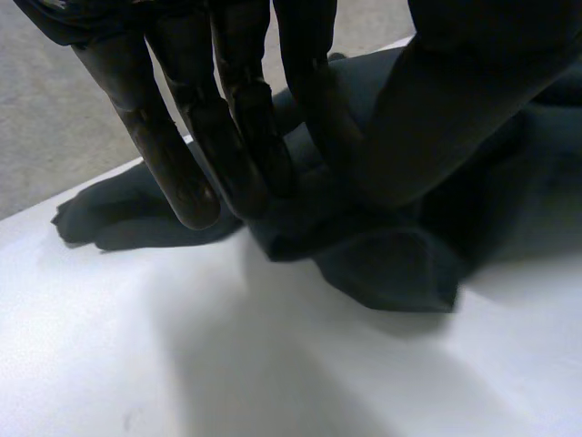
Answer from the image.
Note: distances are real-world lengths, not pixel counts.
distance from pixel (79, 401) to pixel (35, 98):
0.48m.
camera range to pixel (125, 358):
0.23m.
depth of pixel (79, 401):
0.21m.
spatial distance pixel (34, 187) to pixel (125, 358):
0.44m.
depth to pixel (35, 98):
0.51m.
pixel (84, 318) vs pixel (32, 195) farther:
Pixel (32, 195).
